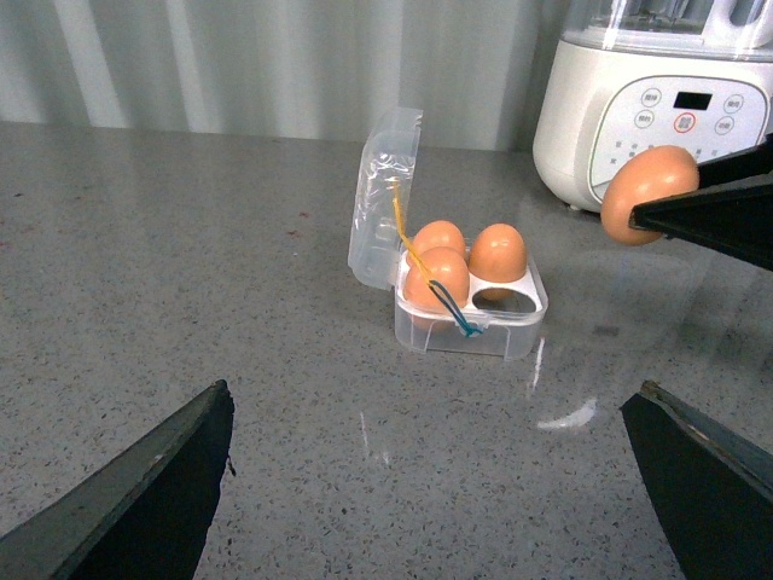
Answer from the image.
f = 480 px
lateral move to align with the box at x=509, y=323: Right by 6.9 centimeters.
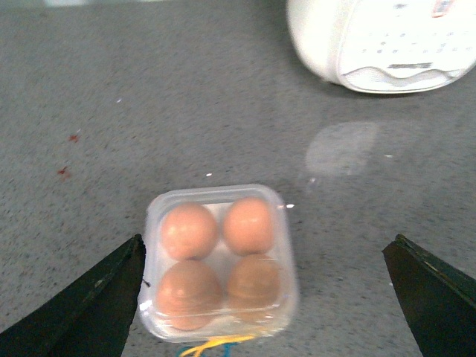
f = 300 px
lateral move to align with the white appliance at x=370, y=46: Right by 12.1 centimeters.
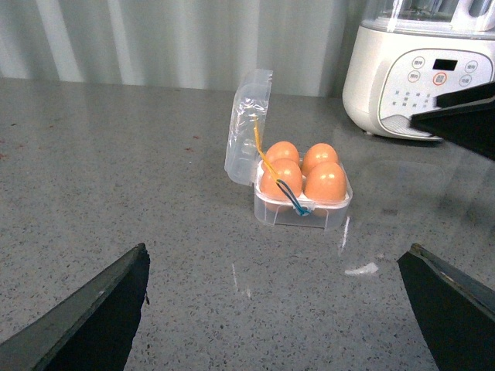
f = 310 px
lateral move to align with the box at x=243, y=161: Left by 1.2 centimeters.
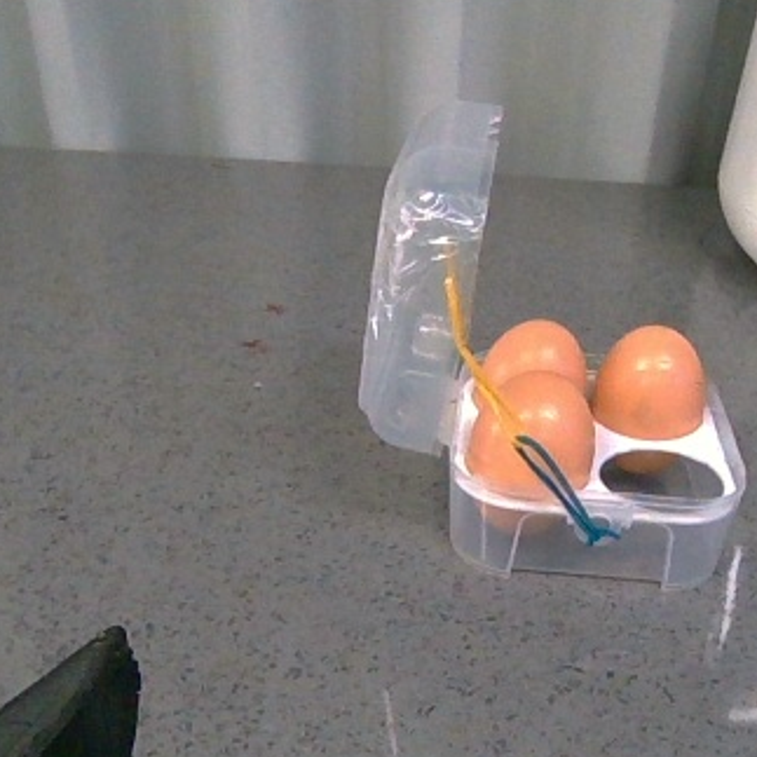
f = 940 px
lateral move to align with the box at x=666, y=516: Right by 6.7 centimeters.
